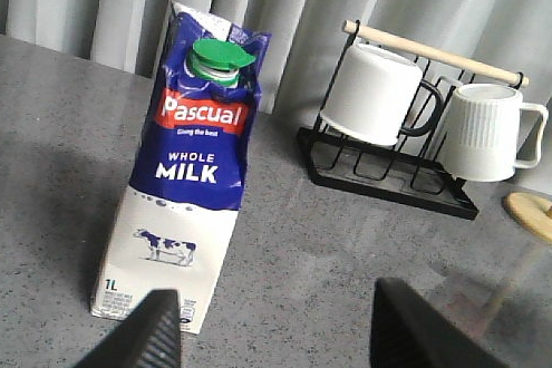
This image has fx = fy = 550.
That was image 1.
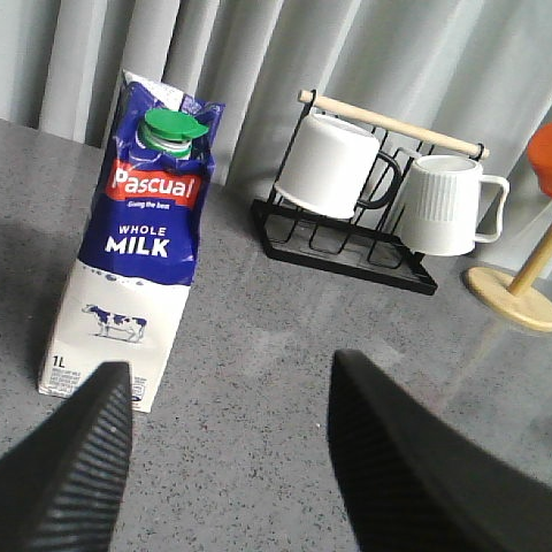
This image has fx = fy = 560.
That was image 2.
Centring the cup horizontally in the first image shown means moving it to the left.
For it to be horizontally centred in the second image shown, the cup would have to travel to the left.
